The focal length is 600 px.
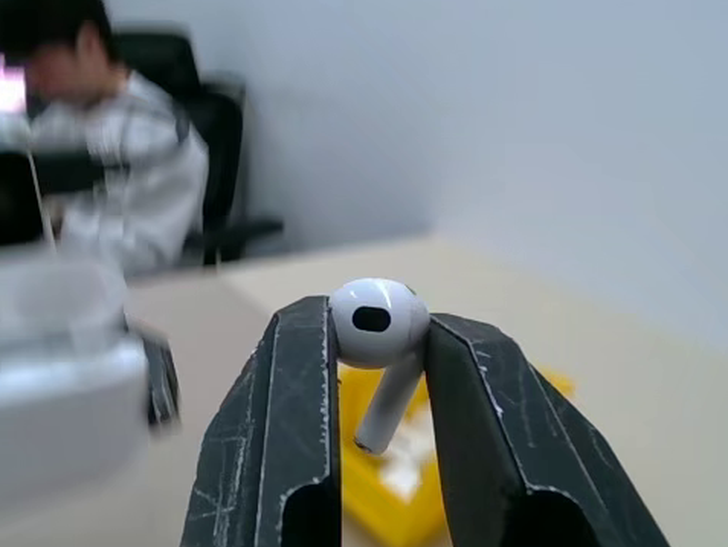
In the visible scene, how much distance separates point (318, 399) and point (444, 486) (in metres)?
0.026

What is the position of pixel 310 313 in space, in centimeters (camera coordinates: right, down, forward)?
(-0.8, 0.6, 8.7)

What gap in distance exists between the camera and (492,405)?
0.067 meters

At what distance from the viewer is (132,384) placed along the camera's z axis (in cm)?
11.8

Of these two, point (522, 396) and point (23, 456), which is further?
point (23, 456)

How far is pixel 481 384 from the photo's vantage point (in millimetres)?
70

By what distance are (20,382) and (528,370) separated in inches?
3.55

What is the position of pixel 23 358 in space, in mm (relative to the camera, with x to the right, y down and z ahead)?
(-64, 16, 111)

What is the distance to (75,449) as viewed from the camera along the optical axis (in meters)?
0.116

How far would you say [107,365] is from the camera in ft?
0.379

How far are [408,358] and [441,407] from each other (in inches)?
0.63

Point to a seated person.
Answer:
[83, 121]

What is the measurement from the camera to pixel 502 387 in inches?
2.74

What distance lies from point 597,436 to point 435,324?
0.035 meters

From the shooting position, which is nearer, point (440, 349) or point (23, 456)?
point (440, 349)

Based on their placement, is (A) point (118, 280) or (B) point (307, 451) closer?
(B) point (307, 451)

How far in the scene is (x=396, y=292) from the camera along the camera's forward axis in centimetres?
9.9

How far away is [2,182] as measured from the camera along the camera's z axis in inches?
6.98
